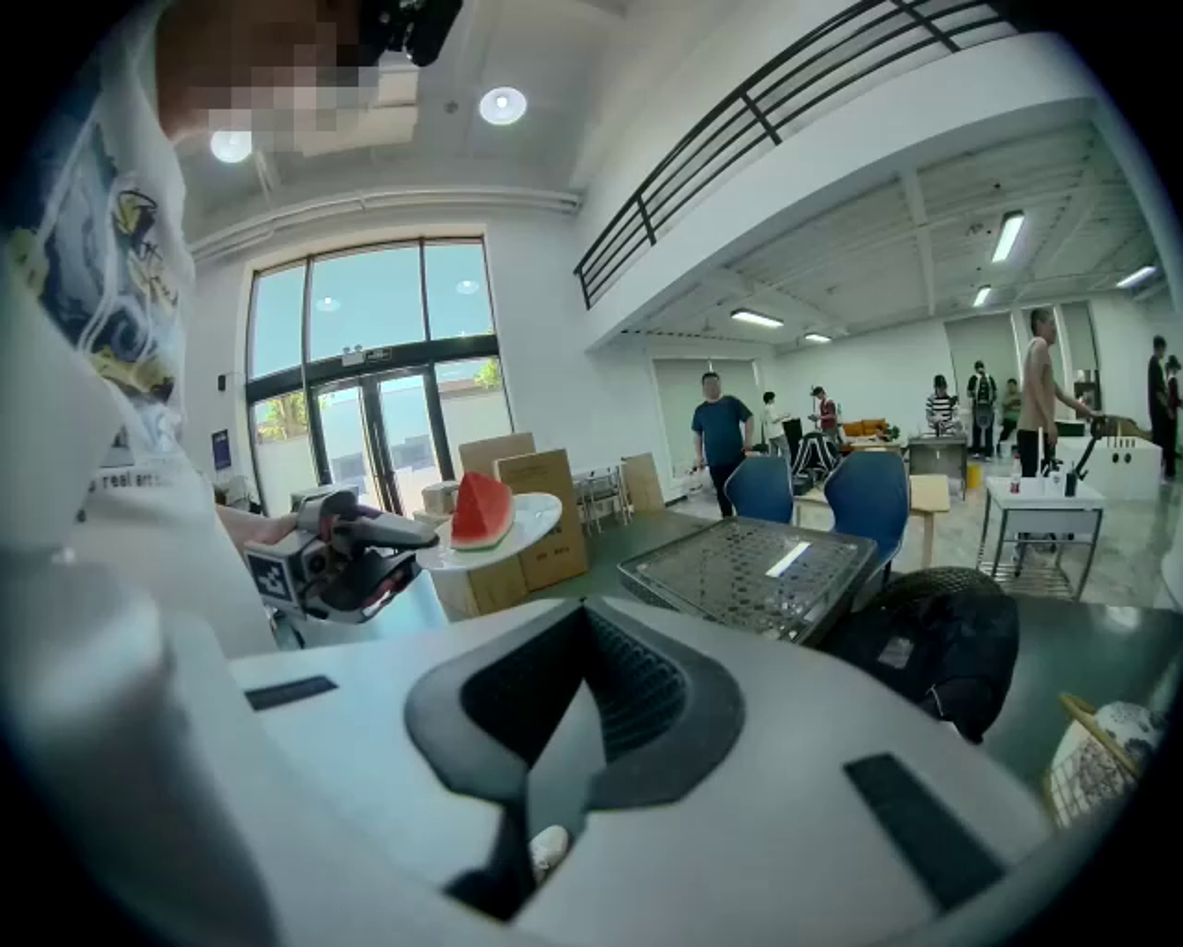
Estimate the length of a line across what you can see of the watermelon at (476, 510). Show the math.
Physical span ~ 5.6 cm
Opposite edges: (453, 510), (511, 510)
Apparent span = 511 - 453 = 58 px
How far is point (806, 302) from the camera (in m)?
3.241
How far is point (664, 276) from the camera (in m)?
2.265
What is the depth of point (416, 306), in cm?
317.2
